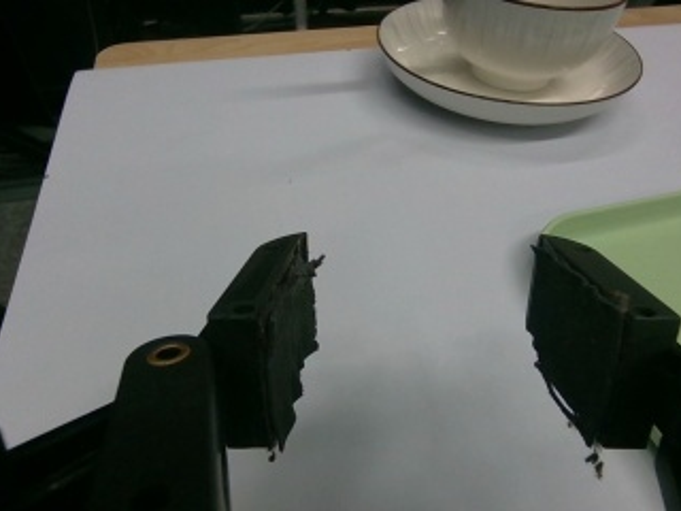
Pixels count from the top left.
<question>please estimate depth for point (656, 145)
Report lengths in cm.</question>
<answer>Approx. 28.1 cm.</answer>
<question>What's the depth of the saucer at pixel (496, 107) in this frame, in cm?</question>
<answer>Approx. 26.1 cm.</answer>
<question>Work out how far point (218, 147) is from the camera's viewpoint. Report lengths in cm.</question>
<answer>Approx. 27.9 cm.</answer>
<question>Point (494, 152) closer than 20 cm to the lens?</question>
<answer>No.</answer>
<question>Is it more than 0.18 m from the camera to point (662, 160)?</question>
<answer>Yes.</answer>
